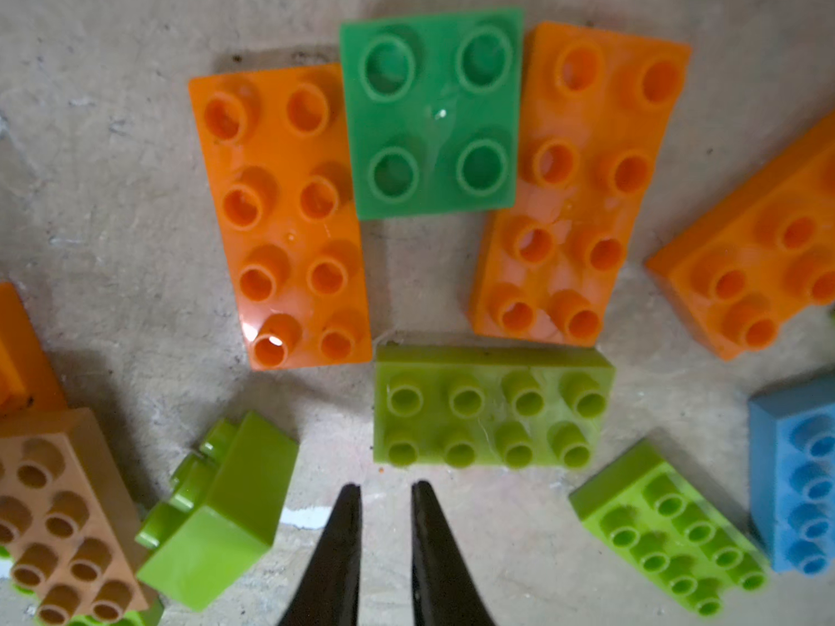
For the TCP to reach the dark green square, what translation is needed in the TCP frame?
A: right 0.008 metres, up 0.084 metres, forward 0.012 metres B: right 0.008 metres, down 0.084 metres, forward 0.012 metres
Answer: A
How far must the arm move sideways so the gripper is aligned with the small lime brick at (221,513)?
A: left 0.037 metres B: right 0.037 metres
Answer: A
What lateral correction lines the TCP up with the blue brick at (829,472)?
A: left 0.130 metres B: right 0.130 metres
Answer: B
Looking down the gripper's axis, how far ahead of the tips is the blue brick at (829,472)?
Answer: 0.014 metres.
